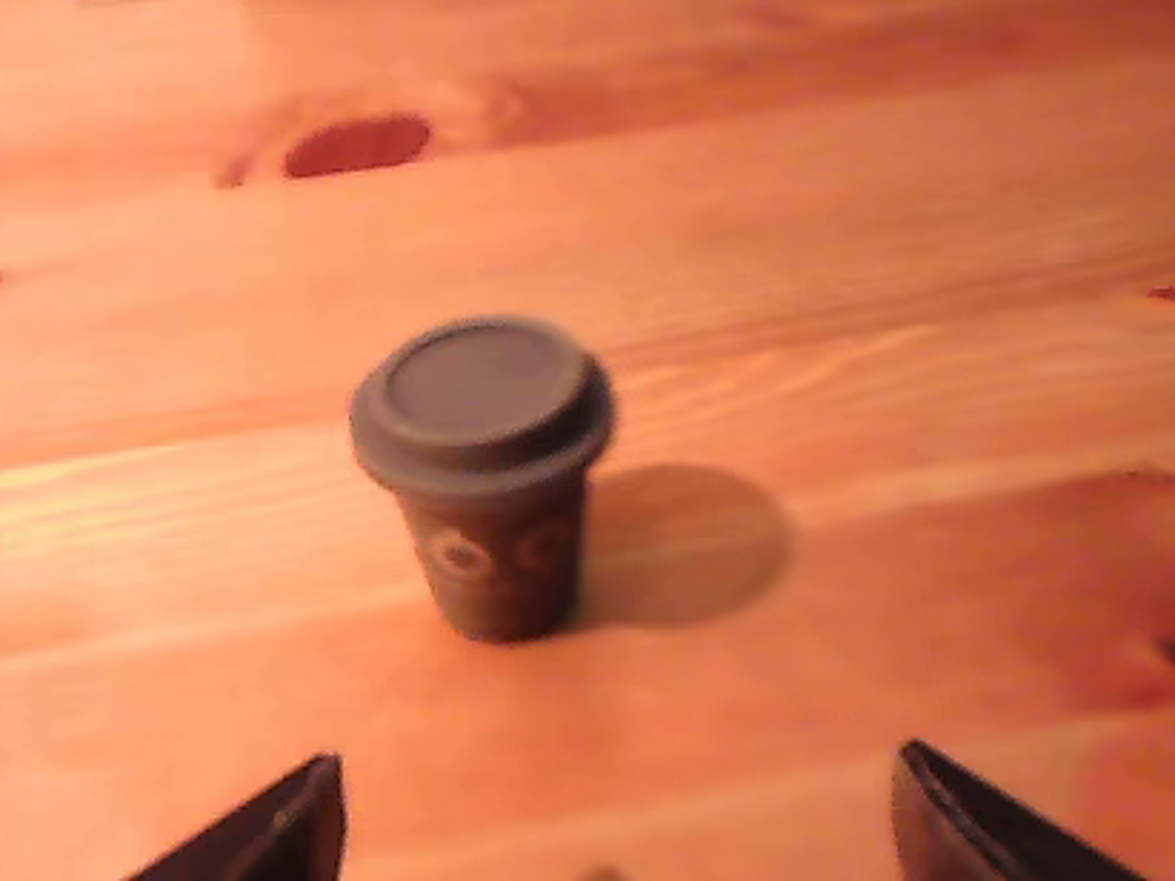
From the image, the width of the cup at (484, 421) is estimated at 32 mm.
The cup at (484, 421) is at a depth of 166 mm.
